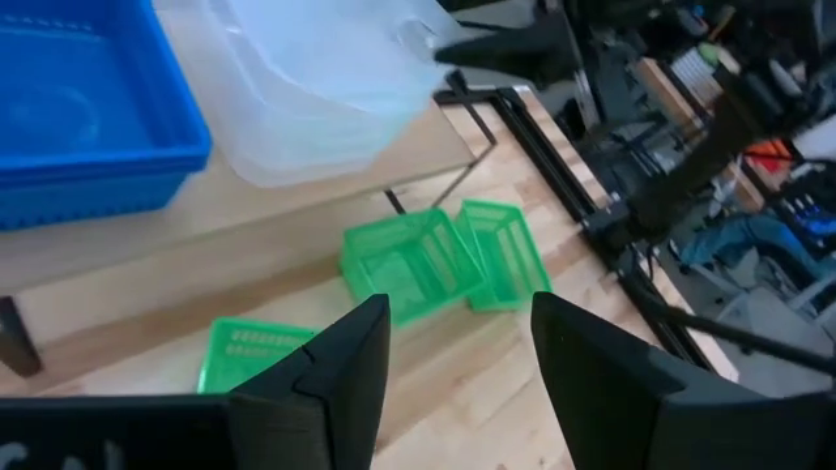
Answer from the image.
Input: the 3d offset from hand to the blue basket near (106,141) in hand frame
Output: Shift 0.19m left, 0.03m up and 0.15m forward.
